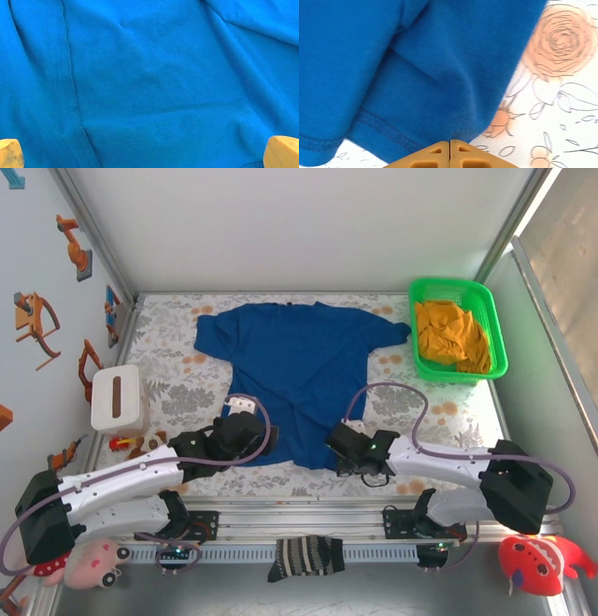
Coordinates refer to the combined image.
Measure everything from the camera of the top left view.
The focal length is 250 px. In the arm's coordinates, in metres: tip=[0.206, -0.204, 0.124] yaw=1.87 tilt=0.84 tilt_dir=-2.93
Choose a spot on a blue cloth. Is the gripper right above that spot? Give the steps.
Blue cloth: at (159, 62)
Spot straight below the gripper: (130, 156)
Gap right in the picture ≈ 0.026 m
Gap up in the picture ≈ 0.078 m
Picture right, in the arm's axes = (cos(yaw), sin(yaw)) = (cos(1.87), sin(1.87)) = (-0.295, 0.956)
Picture up, in the arm's axes = (-sin(yaw), cos(yaw)) = (-0.956, -0.295)
Move = gap right × picture right + gap up × picture up = 0.026 × (-0.295, 0.956) + 0.078 × (-0.956, -0.295) = (-0.082, 0.002) m
Goal = tip + move = (0.206, -0.204) + (-0.082, 0.002) = (0.124, -0.202) m
Distance to move = √((-0.082)² + 0.002²) = 0.082 m
Lined up (within 0.02 m)? 0.082 ≥ 0.02, so no
